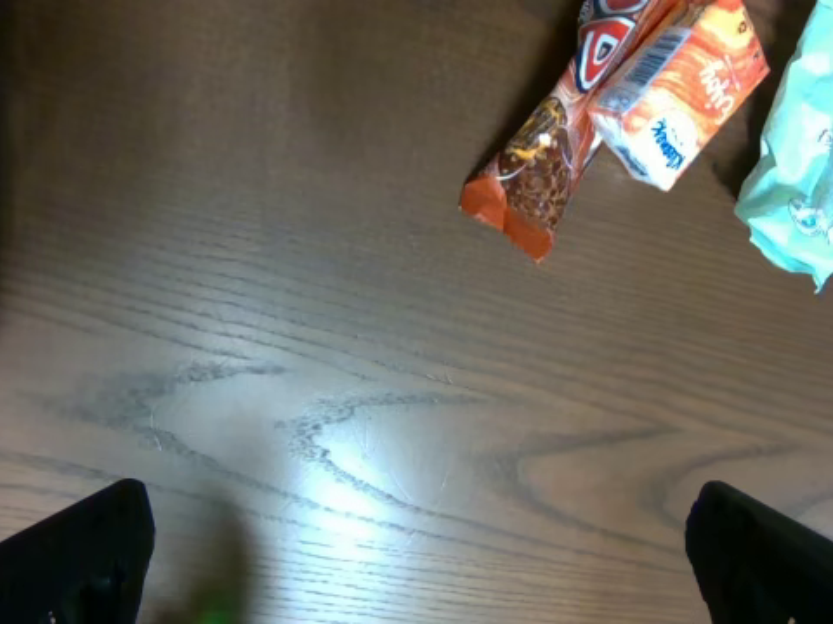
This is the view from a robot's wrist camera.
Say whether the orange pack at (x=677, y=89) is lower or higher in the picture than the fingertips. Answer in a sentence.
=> The orange pack at (x=677, y=89) is higher in the picture.
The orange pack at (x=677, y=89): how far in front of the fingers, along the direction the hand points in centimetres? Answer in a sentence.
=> The approach-axis offset between the TCP and the orange pack at (x=677, y=89) is 18.1 centimetres.
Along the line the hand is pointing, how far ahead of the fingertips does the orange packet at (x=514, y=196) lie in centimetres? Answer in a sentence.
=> The forward distance from the fingertips along the tool axis to the orange packet at (x=514, y=196) is 17.8 centimetres.
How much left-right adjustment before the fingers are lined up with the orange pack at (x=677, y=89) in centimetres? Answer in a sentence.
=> The sideways correction needed to align the end effector with the orange pack at (x=677, y=89) is 10.9 centimetres right.
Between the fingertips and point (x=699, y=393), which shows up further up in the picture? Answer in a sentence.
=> In the picture, point (x=699, y=393) appears further up.
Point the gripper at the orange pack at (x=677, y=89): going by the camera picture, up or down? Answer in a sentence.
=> The gripper, to aim squarely at the orange pack at (x=677, y=89), must move in the image up.
